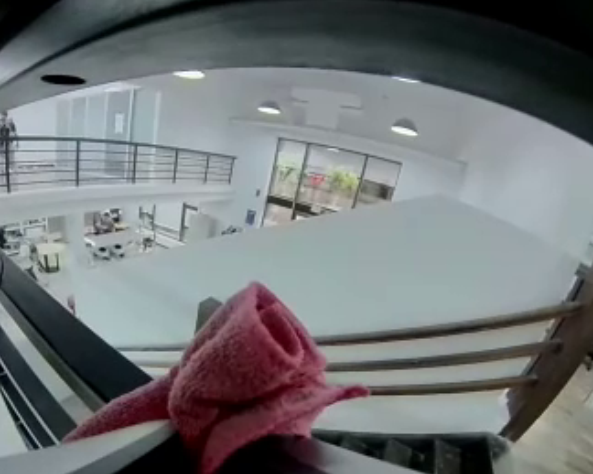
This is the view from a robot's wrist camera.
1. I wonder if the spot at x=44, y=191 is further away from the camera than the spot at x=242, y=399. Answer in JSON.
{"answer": true}
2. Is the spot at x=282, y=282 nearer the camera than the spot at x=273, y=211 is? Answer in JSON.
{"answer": true}
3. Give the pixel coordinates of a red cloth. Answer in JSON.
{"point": [237, 381]}
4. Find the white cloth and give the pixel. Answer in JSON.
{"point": null}
